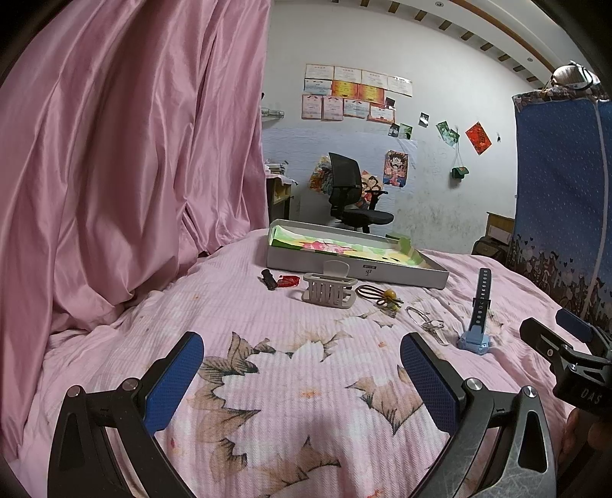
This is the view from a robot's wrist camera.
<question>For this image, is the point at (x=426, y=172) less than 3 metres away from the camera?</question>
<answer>Yep</answer>
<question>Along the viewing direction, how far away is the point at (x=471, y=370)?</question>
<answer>17.2 centimetres</answer>
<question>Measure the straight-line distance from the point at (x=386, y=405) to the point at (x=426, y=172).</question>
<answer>255.7 centimetres</answer>
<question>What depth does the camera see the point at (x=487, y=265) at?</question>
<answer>62.8 centimetres</answer>
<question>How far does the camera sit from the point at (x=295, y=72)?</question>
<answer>181.1 centimetres</answer>
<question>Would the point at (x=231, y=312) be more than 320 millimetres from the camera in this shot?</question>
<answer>Nope</answer>
